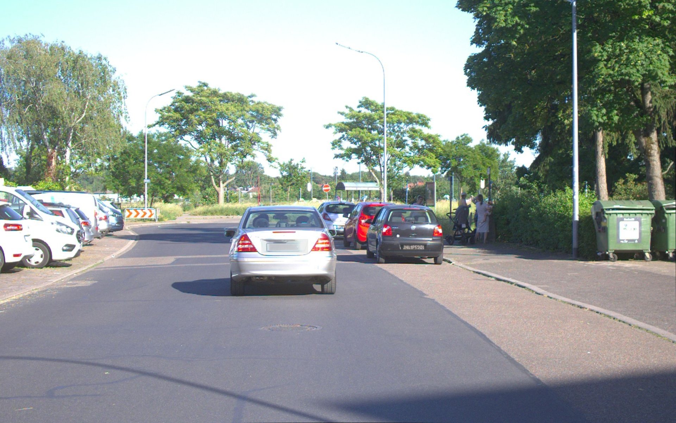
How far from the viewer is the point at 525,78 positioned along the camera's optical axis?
3453 cm

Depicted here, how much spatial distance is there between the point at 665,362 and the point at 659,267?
1501 cm

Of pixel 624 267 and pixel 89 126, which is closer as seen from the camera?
pixel 624 267

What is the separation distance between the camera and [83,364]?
1129 cm

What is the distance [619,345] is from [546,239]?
22.2 m

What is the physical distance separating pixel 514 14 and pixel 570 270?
7949mm

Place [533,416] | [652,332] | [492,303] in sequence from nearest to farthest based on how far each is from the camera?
1. [533,416]
2. [652,332]
3. [492,303]

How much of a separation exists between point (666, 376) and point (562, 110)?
1188 inches

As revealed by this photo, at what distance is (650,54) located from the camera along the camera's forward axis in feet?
97.5

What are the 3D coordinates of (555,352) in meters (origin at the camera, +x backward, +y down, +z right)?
(-12.09, 1.45, 2.21)

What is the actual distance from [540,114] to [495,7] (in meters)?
5.36

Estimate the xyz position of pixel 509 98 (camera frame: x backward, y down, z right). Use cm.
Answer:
(-3561, -318, 512)

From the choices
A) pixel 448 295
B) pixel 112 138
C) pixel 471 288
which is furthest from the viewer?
pixel 112 138

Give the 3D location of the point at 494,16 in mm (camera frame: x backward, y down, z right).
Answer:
(-33249, -5227, 4367)

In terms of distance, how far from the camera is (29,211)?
88.3 ft

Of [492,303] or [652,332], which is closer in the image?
[652,332]

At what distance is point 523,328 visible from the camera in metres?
14.5

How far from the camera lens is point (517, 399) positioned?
933 cm

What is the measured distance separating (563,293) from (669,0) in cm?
1487

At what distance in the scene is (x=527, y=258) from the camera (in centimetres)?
3056

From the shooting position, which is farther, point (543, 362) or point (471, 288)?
point (471, 288)

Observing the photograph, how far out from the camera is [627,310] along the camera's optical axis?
1739 centimetres

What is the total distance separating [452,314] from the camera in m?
16.2
